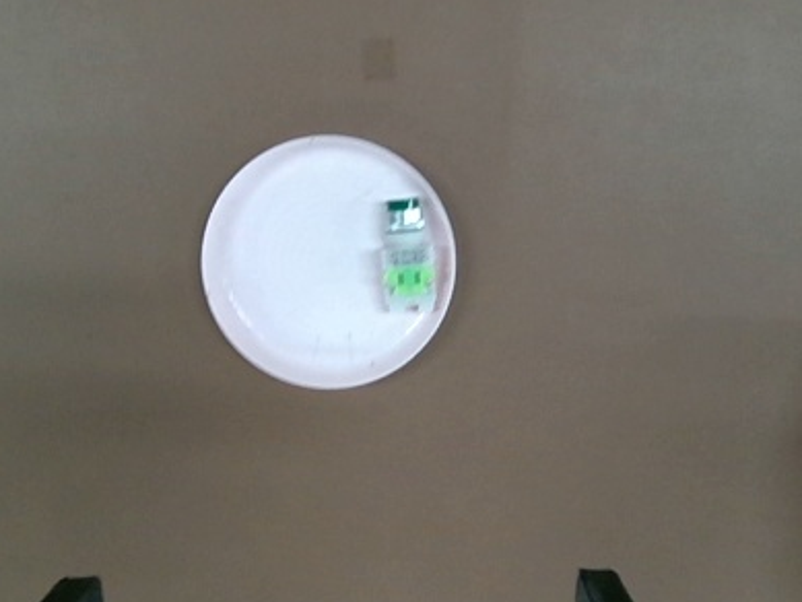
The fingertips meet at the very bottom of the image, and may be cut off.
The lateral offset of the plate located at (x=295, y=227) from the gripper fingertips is 65 mm to the left.
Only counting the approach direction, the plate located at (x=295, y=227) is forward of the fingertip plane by 436 mm.
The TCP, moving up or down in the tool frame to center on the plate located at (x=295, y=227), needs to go 68 mm up.
